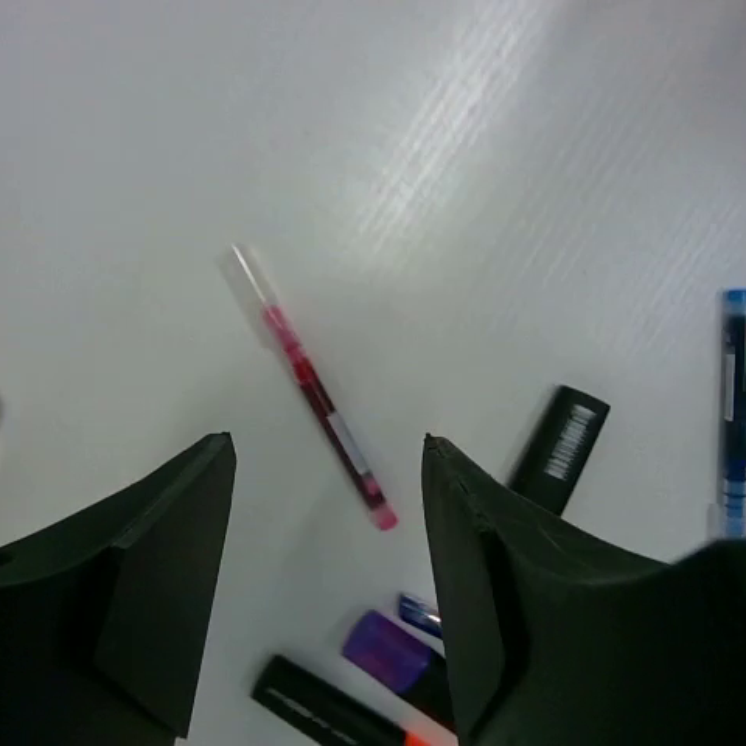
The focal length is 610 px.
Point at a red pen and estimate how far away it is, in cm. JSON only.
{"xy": [272, 317], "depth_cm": 26.5}
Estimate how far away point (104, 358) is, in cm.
26.8
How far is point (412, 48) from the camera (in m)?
0.250
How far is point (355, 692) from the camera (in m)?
0.289
